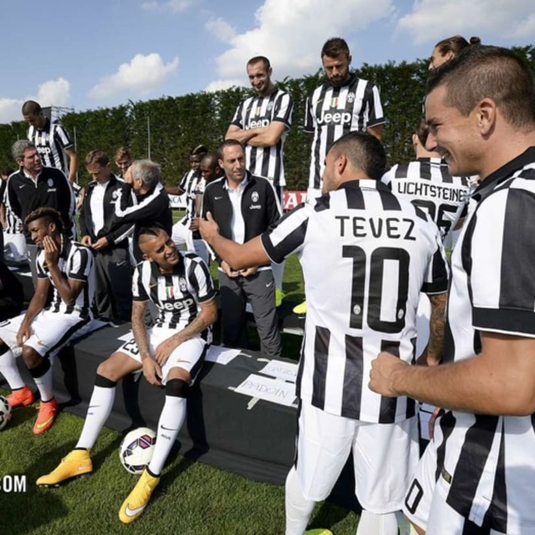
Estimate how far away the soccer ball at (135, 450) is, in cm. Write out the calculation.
Edges: (138, 427), (138, 474)
Real span ≈ 31.3 cm
Span in the image = 474 - 427 = 47 px
Focal length ≈ 440 px
Distance from the camera = focal length * real span / span in the image = 440 * 31.3 / 47 = 293.0 cm
